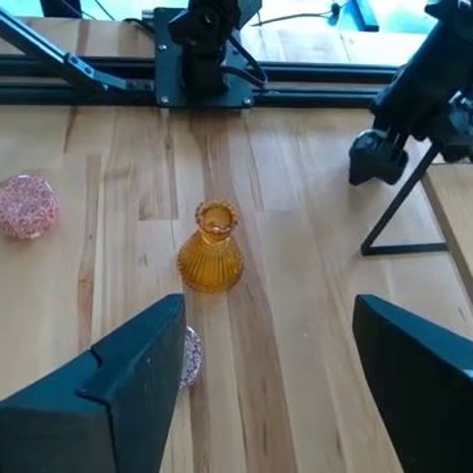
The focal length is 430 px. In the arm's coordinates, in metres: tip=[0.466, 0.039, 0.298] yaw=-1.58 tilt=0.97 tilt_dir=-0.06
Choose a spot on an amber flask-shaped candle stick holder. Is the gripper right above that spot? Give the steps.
Amber flask-shaped candle stick holder: at (209, 262)
Where the gripper would land: (220, 462)
Error right in the image ≈ -0.019 m
Error up in the image ≈ 0.171 m
Image right, in the arm's axes = (cos(yaw), sin(yaw)) = (cos(-1.58), sin(-1.58)) = (-0.009, -1.000)
Image up, in the arm's axes = (-sin(yaw), cos(yaw)) = (1.000, -0.009)
Move = error right × image right + error up × image up = -0.019 × (-0.009, -1.000) + 0.171 × (1.000, -0.009) = (0.171, 0.017) m
Target = tip + move = (0.466, 0.039) + (0.171, 0.017) = (0.637, 0.056) m
Distance to move = √(0.171² + 0.017²) = 0.172 m
Lined up (within 0.02 m)? 0.172 ≥ 0.02, so no
